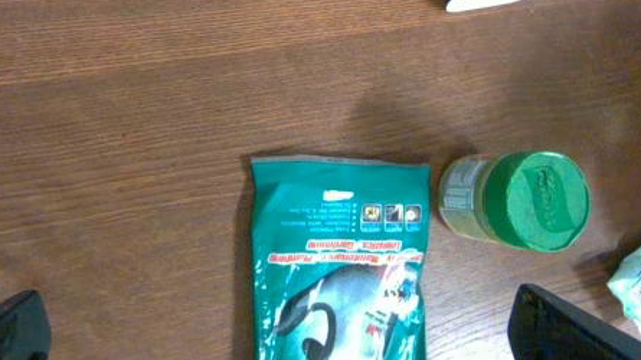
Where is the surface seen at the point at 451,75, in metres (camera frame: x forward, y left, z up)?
(0.395, -0.109, 0.088)

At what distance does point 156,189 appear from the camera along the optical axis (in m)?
0.322

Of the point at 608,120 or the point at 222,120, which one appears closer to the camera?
the point at 222,120

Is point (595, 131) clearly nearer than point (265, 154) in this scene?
No

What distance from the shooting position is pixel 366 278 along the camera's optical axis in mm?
352

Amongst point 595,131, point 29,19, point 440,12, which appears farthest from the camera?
point 595,131

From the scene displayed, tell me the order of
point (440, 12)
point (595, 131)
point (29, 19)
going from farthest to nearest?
point (595, 131) → point (440, 12) → point (29, 19)

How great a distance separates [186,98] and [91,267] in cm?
13.3

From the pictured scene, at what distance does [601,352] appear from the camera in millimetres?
77

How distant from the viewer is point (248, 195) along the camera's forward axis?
0.342m

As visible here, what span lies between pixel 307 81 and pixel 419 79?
0.096m

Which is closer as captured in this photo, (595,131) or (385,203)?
(385,203)

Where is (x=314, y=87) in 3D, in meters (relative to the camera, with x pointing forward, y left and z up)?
(0.358, 0.005, 0.072)

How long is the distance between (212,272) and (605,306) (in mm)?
350

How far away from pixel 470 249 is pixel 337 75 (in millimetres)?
180

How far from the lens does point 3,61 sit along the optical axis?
0.953 feet

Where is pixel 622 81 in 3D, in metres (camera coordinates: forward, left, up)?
(0.452, -0.282, 0.093)

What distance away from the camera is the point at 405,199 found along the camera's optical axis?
36.0 centimetres

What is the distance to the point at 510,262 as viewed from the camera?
1.351 ft

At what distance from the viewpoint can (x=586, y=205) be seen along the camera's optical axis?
329 mm

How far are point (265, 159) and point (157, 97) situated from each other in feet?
0.292

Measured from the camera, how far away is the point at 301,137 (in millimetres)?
355

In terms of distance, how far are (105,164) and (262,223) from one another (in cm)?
11.6
